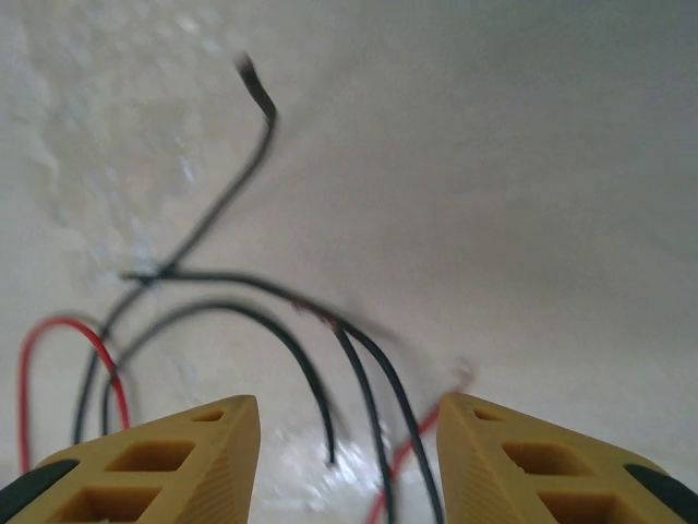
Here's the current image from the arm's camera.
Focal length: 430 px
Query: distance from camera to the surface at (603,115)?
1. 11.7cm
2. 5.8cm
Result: 1.
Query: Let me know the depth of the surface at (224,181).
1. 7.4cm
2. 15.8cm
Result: 2.
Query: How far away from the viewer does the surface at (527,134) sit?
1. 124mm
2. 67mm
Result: 1.
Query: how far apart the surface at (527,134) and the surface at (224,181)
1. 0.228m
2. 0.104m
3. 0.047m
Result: 2.
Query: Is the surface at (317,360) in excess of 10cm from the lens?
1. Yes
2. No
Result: 1.
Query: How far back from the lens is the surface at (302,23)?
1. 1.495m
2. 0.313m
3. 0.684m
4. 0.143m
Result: 4.
